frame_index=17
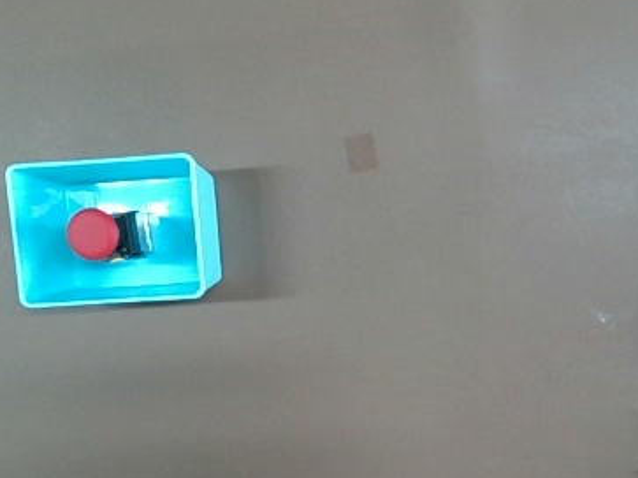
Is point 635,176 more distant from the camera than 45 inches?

no

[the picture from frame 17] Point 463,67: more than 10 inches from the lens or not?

yes

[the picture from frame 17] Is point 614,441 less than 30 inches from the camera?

yes

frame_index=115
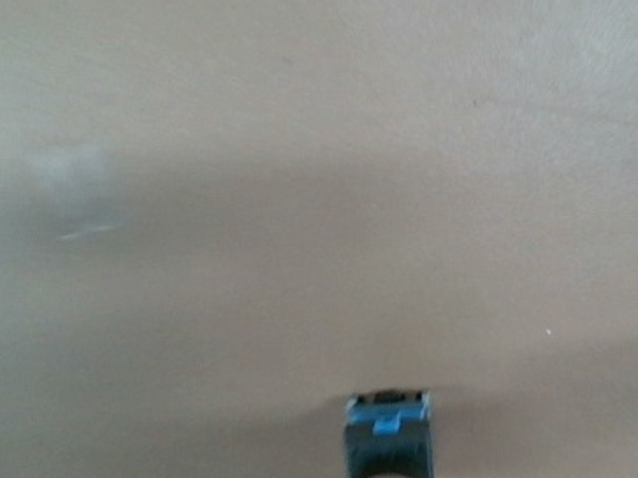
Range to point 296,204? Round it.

Roughly 10 inches from the viewpoint.

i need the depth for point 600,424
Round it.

10 inches, roughly.

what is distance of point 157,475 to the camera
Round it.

10 inches.

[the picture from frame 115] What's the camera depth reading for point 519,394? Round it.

10 inches from the camera.

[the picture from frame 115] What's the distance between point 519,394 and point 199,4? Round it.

Estimated: 7 inches.

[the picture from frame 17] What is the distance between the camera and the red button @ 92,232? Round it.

Close to 21 inches.

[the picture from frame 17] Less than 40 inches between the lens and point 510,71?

yes

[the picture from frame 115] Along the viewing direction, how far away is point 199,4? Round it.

Approximately 9 inches.

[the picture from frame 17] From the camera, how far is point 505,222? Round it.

It's 22 inches away.

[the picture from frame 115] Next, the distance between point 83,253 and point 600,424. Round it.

Best guess: 8 inches.

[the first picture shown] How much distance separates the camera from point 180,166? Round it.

The camera is 22 inches from point 180,166.

